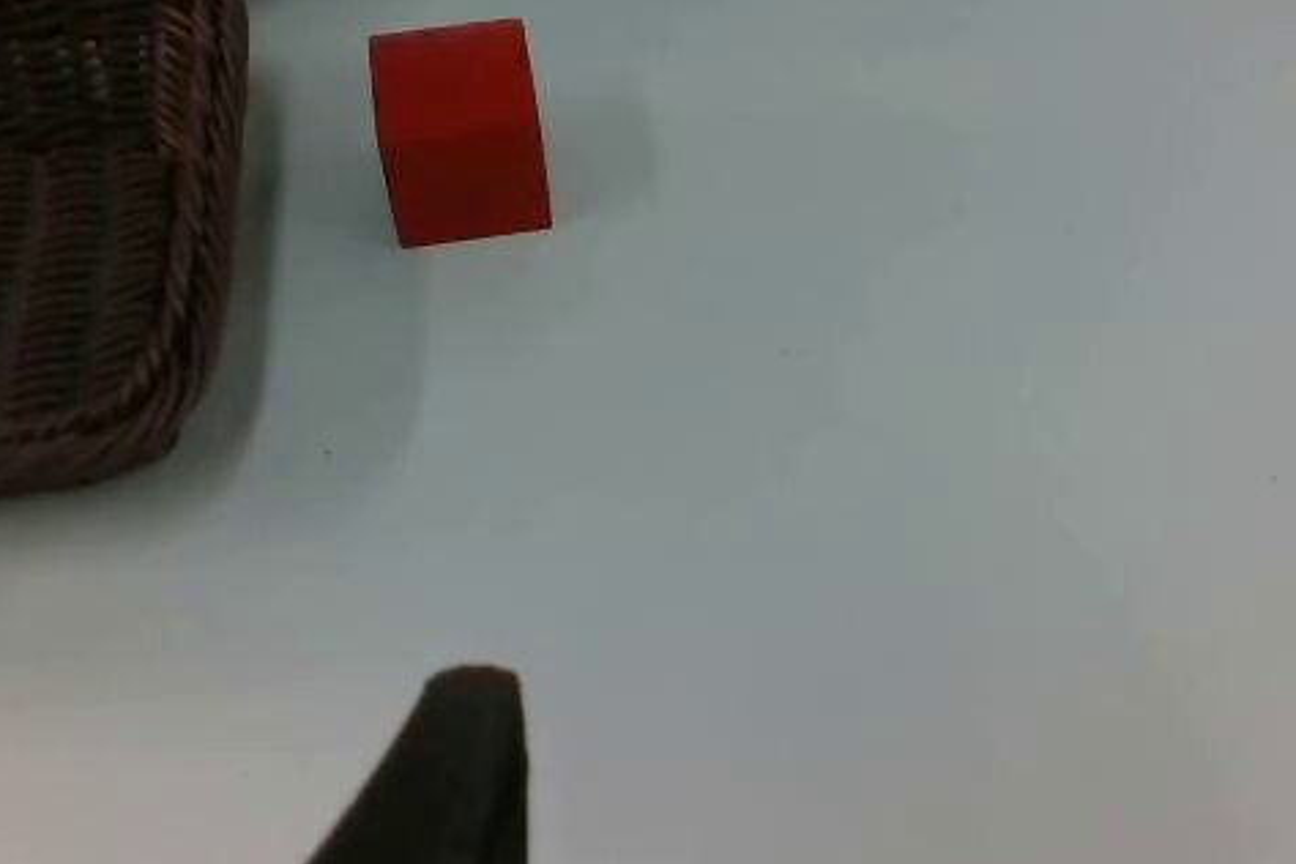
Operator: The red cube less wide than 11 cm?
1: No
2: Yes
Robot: 2
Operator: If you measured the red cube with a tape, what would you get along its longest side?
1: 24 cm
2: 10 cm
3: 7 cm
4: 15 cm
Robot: 3
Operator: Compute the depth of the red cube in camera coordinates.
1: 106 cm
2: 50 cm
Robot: 2
